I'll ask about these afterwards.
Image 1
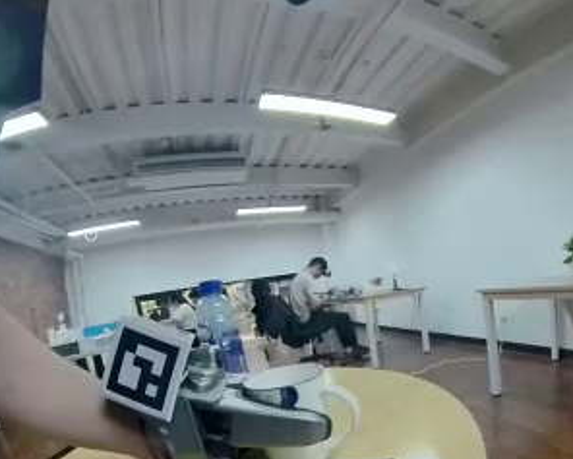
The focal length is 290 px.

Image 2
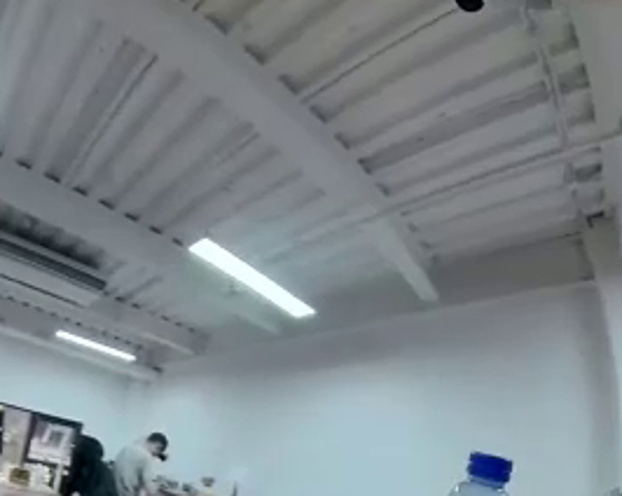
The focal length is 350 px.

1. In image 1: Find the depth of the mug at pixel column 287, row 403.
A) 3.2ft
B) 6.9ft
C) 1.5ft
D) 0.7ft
D
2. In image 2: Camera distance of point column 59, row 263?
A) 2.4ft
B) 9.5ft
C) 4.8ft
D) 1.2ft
B
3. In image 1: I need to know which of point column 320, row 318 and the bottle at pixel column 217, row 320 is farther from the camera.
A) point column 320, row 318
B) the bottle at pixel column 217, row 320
A
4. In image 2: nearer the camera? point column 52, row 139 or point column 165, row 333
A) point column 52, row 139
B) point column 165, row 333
A
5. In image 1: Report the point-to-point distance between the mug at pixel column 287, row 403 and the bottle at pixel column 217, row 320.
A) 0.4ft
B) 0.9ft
B
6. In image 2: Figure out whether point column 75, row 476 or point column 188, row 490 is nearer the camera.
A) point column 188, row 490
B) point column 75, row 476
B
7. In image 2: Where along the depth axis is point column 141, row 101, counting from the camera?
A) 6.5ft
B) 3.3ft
A
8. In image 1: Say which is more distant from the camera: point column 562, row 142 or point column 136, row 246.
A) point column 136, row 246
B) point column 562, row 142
A
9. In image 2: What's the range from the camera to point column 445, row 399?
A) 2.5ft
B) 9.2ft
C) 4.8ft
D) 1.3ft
B
